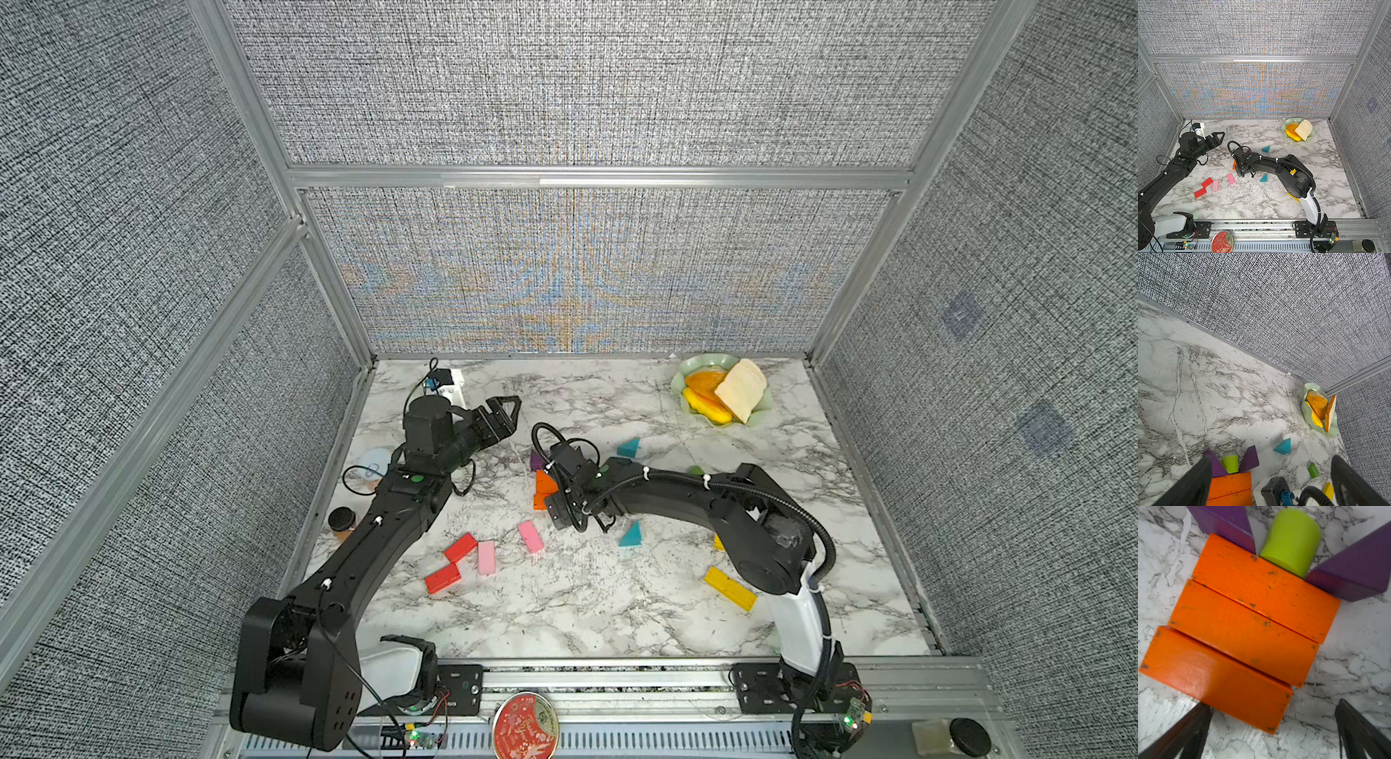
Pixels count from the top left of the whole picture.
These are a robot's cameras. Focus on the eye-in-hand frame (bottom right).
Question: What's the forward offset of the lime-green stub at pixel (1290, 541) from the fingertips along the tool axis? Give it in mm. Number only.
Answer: 35

